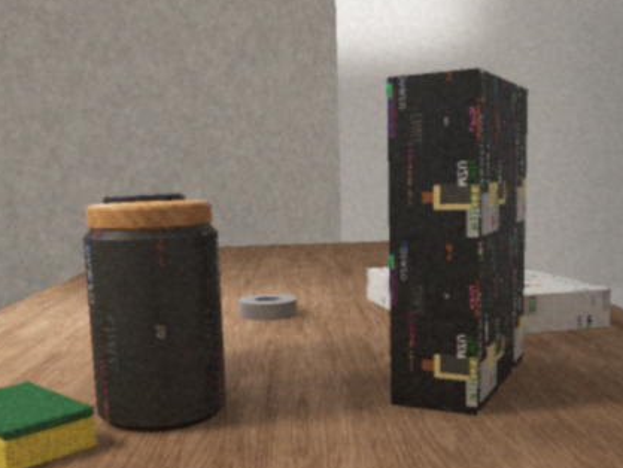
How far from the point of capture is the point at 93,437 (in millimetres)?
426

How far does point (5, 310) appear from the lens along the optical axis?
0.91 m

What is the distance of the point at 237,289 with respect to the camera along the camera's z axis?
1.02 metres

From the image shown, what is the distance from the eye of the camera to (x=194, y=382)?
45.6 centimetres

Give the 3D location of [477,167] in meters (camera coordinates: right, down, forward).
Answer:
(0.102, -0.040, 0.459)

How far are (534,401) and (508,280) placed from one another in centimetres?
9.4

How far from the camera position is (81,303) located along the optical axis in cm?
95.0

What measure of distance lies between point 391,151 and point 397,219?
0.147 feet

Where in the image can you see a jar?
(155,313)

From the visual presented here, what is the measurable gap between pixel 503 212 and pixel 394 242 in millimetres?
91

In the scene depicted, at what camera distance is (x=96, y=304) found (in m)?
0.46

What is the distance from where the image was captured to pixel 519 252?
0.58 m

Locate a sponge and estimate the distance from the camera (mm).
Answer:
[21,425], 395 mm

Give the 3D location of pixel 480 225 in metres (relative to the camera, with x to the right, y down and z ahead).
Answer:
(0.107, -0.005, 0.466)

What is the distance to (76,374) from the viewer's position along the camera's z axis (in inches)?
23.46

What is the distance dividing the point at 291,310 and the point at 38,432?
0.43 m
